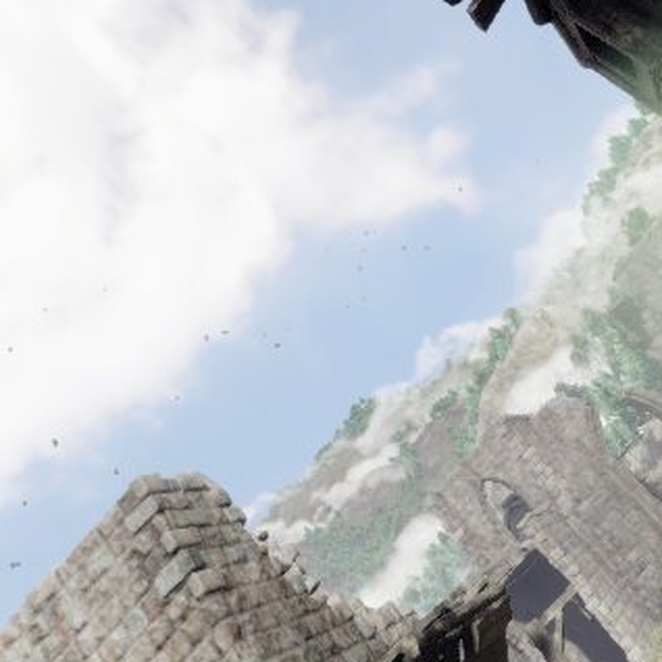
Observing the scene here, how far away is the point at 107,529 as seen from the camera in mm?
13217

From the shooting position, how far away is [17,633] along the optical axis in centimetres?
1367

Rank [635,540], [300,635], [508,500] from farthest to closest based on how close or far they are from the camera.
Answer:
[508,500], [635,540], [300,635]

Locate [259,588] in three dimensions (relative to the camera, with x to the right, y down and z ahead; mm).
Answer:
(-1076, 4317, 13081)

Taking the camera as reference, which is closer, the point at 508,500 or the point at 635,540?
the point at 635,540

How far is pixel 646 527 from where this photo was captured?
99.4ft

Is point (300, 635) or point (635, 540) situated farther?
point (635, 540)

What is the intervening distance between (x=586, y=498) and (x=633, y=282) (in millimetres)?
10584

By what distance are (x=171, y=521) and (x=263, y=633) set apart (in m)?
2.38

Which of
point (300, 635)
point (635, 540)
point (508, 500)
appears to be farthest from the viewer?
point (508, 500)

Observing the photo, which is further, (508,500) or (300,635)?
(508,500)

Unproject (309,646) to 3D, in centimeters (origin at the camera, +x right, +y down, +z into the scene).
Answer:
(-19, 520, 1280)

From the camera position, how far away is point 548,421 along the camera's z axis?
33.1m

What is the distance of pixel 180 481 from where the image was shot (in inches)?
544

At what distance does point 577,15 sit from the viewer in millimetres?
7946

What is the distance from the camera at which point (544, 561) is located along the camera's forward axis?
3225cm

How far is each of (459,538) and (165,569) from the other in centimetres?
2471

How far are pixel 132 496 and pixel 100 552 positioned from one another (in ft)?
3.31

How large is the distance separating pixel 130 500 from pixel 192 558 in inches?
64.6

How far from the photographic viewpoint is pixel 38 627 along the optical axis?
1348 centimetres

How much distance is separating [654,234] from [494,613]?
23.8 m

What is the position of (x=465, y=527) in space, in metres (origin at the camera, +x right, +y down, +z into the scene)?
(6.90, 9.41, 34.48)

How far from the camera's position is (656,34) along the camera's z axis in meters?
7.28
